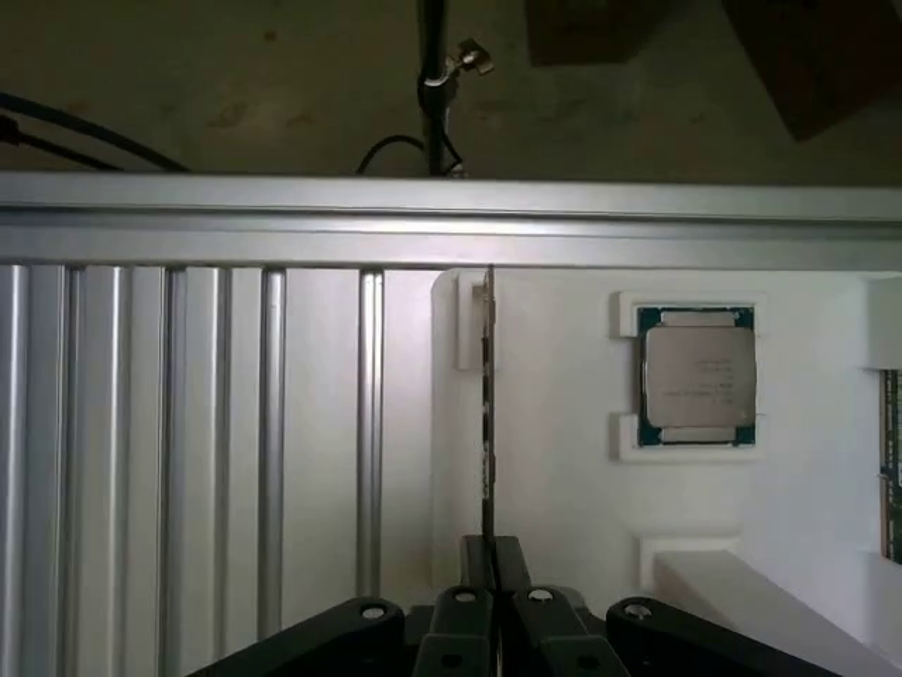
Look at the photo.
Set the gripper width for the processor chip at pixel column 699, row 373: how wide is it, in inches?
Looks like 1.7 inches.

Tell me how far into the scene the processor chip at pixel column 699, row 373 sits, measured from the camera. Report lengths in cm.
Approximately 20.2 centimetres.

